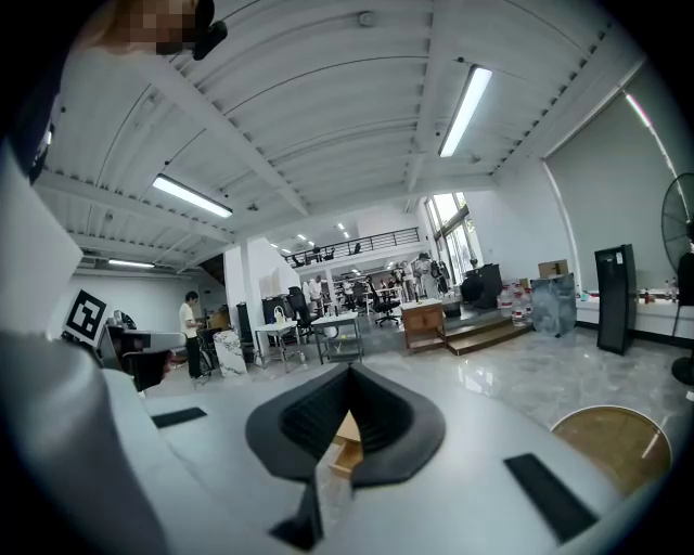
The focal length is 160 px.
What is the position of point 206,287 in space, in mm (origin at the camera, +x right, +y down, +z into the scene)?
(-5191, 242, 4865)

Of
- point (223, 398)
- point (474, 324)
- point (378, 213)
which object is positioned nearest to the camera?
point (223, 398)

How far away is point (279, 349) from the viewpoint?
309.7 cm

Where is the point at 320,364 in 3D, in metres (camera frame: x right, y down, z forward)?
(-0.496, 1.465, 2.660)

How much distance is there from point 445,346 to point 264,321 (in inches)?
137.91

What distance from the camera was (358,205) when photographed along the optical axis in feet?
9.203

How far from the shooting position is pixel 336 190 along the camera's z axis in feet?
8.705

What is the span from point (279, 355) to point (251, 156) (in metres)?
3.248

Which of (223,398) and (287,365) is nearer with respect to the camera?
(223,398)

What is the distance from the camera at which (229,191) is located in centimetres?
195.2

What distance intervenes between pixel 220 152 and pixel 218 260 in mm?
3760

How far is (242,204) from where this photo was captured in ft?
7.731

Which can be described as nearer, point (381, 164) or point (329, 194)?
point (381, 164)

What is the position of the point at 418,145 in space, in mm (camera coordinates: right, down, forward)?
(893, -1751, 1662)

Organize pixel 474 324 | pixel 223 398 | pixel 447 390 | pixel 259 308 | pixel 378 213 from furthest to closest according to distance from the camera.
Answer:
pixel 378 213, pixel 259 308, pixel 474 324, pixel 223 398, pixel 447 390

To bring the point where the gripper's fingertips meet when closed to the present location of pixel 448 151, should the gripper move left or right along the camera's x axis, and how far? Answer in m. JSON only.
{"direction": "right", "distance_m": 1.191}

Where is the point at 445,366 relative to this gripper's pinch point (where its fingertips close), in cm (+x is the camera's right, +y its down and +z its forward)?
(123.0, 103.8, 165.8)

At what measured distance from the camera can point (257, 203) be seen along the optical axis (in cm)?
247.3

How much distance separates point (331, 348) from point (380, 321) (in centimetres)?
141.5

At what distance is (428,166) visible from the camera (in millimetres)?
2237

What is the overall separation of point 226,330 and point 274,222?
9.384 ft

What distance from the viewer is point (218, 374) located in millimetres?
2460

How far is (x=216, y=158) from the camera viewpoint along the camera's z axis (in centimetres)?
132.3

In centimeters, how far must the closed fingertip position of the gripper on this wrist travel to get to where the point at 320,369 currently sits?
278.9

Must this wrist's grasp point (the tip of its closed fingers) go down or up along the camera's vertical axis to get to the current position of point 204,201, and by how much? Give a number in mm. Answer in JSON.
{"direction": "up", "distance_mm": 1083}

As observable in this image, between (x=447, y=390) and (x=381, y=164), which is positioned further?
(x=381, y=164)

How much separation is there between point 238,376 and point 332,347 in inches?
72.74
